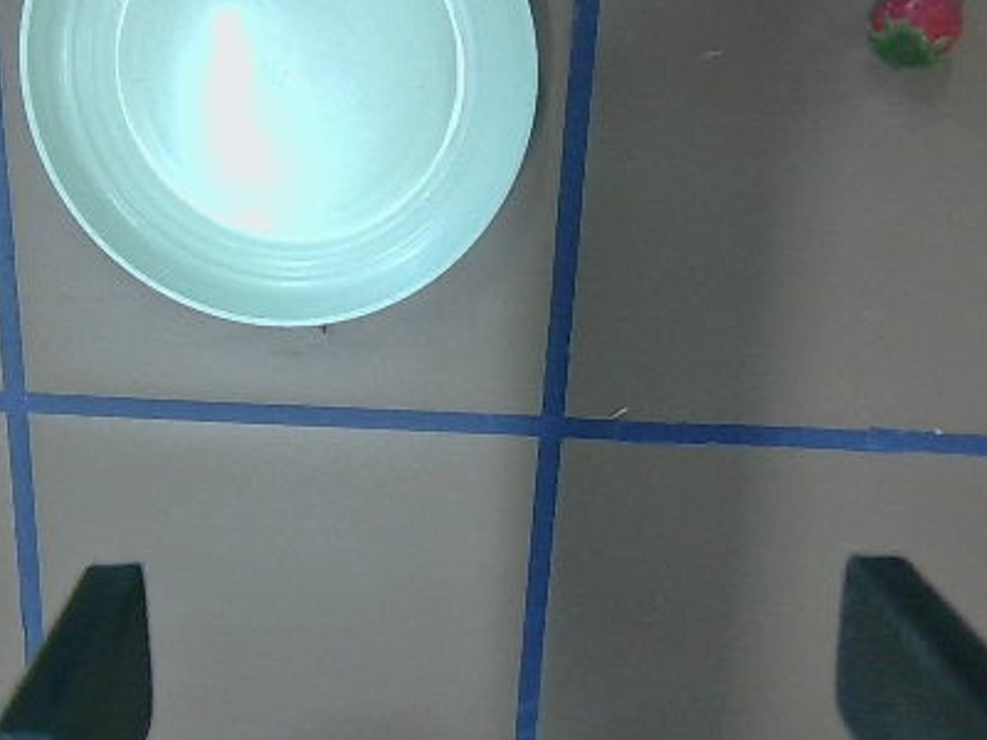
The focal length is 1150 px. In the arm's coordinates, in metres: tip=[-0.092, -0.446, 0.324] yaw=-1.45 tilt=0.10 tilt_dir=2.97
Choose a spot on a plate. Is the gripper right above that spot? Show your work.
Plate: at (277, 45)
Spot straight below the gripper: (478, 165)
Offset right in the picture ≈ -0.078 m
Offset up in the picture ≈ 0.047 m
Picture right, in the arm's axes = (cos(yaw), sin(yaw)) = (cos(-1.45), sin(-1.45)) = (0.121, -0.993)
Picture up, in the arm's axes = (-sin(yaw), cos(yaw)) = (0.993, 0.121)
Move = offset right * picture right + offset up * picture up = -0.078 * (0.121, -0.993) + 0.047 * (0.993, 0.121) = (0.037, 0.083) m
New position = tip + move = (-0.092, -0.446) + (0.037, 0.083) = (-0.055, -0.363) m
Distance to move = sqrt(0.037^2 + 0.083^2) = 0.091 m
Lined up (within 0.02 m)? 0.091 >= 0.02, so no
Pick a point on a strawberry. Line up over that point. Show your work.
Strawberry: at (914, 33)
Spot straight below the gripper: (478, 165)
Offset right in the picture ≈ 0.158 m
Offset up in the picture ≈ 0.049 m
Picture right, in the arm's axes = (cos(yaw), sin(yaw)) = (cos(-1.45), sin(-1.45)) = (0.121, -0.993)
Picture up, in the arm's axes = (-sin(yaw), cos(yaw)) = (0.993, 0.121)
Move = offset right * picture right + offset up * picture up = 0.158 * (0.121, -0.993) + 0.049 * (0.993, 0.121) = (0.068, -0.151) m
New position = tip + move = (-0.092, -0.446) + (0.068, -0.151) = (-0.024, -0.597) m
Distance to move = sqrt(0.068^2 + (-0.151)^2) = 0.166 m
Lined up to begin with (within 0.02 m)? 0.166 >= 0.02, so no
